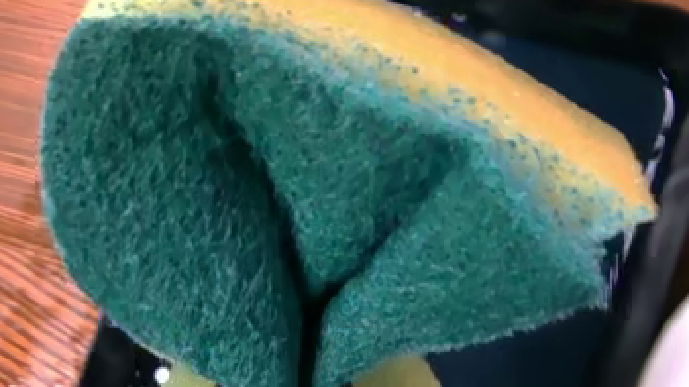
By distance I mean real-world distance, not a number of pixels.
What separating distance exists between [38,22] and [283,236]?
0.310 m

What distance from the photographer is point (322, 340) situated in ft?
0.266

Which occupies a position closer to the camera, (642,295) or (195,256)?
(195,256)

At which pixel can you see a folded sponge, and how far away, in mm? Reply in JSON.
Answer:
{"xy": [326, 171], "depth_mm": 74}

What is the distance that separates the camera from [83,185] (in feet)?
0.242

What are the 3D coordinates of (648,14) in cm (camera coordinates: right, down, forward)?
(10.2, -6.0, 22.1)

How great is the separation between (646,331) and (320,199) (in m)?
0.187

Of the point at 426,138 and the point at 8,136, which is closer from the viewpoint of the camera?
the point at 426,138

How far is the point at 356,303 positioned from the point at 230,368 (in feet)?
0.057

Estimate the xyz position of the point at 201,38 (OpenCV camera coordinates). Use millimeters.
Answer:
(-15, -17, 67)

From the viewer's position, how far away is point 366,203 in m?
0.076

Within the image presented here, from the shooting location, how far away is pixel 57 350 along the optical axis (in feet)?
0.978

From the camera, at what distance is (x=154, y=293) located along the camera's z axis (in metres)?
0.078

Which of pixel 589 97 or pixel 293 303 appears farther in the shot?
pixel 589 97

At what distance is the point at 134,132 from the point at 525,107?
44mm

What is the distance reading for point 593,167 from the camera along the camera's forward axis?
0.233 ft

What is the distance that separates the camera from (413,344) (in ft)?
0.265

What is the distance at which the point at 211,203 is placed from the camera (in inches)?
2.94

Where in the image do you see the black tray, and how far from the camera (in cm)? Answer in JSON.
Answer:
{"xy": [582, 14], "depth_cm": 23.3}
